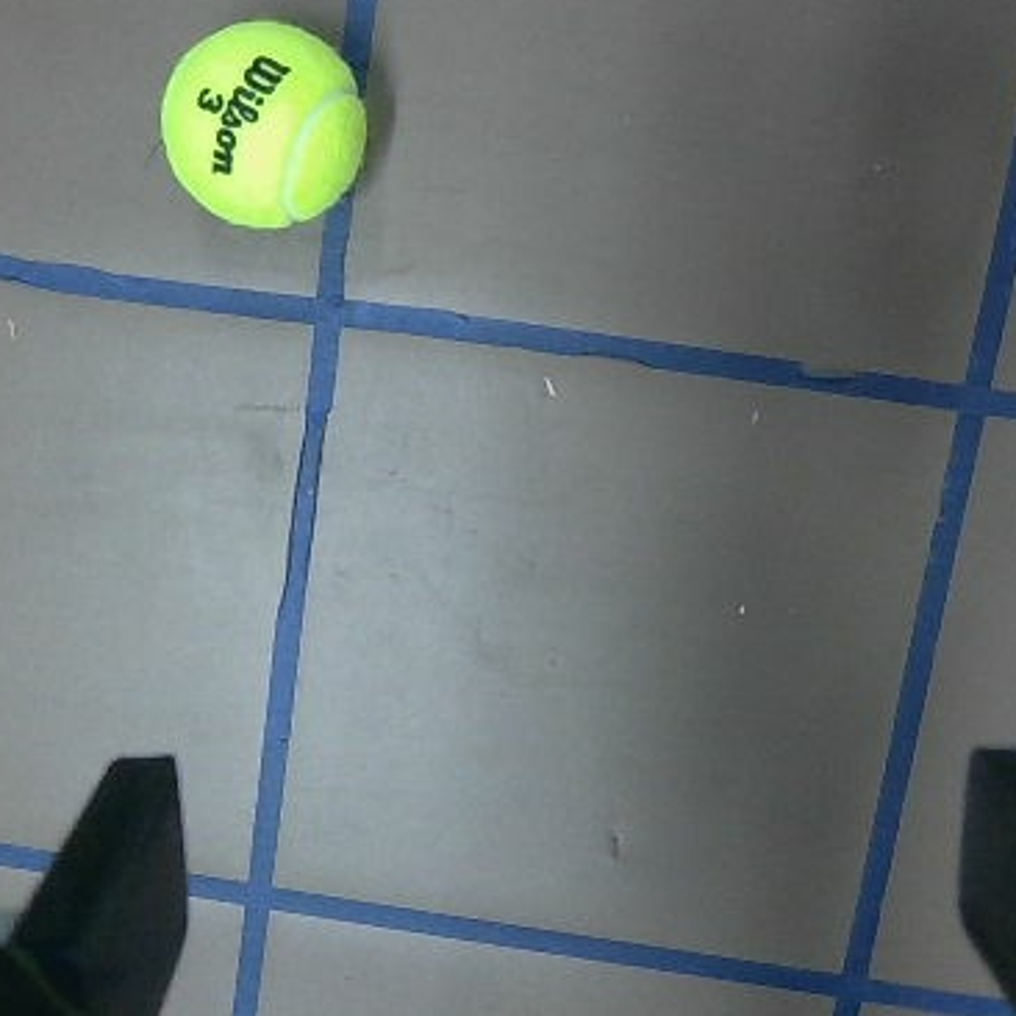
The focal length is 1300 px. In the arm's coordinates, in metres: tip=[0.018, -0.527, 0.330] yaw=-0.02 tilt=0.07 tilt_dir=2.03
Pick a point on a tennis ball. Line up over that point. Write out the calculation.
Tennis ball: at (262, 109)
Spot straight below the gripper: (559, 444)
Offset right in the picture ≈ -0.092 m
Offset up in the picture ≈ 0.114 m
Picture right, in the arm's axes = (cos(yaw), sin(yaw)) = (cos(-0.02), sin(-0.02)) = (1.000, -0.020)
Picture up, in the arm's axes = (-sin(yaw), cos(yaw)) = (0.020, 1.000)
Move = offset right × picture right + offset up × picture up = -0.092 × (1.000, -0.020) + 0.114 × (0.020, 1.000) = (-0.090, 0.116) m
New position = tip + move = (0.018, -0.527) + (-0.090, 0.116) = (-0.072, -0.411) m
Length of the move = √((-0.090)² + 0.116²) = 0.147 m
Lined up to begin with (within 0.02 m)? 0.147 ≥ 0.02, so no
